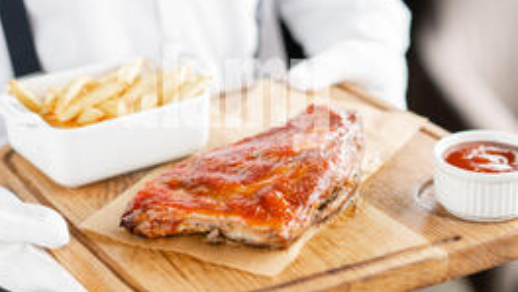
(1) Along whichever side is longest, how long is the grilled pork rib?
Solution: I'd guess 7.0 inches.
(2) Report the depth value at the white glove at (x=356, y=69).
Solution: Looks like 50.4 inches.
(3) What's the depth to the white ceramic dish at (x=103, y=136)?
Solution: Its depth is about 43.7 inches.
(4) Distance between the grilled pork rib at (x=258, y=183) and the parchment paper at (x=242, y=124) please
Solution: Estimated: 6.1 inches.
